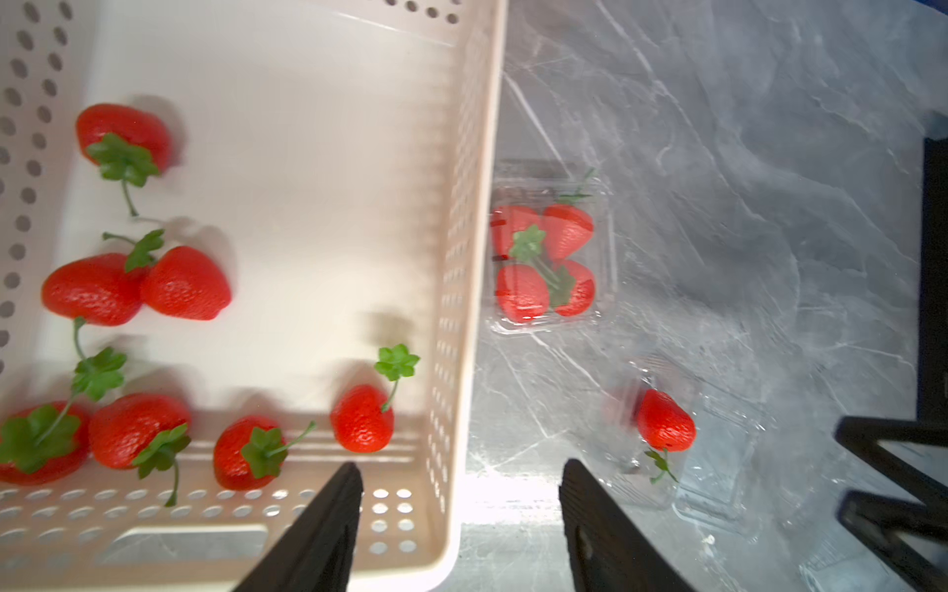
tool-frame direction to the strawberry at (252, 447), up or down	down
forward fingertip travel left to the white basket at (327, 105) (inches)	8
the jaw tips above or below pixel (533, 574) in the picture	above
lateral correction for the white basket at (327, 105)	left
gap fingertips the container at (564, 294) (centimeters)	17
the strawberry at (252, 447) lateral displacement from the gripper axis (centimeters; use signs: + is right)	-12
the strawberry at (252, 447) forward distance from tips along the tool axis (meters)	0.07
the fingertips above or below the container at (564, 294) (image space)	below
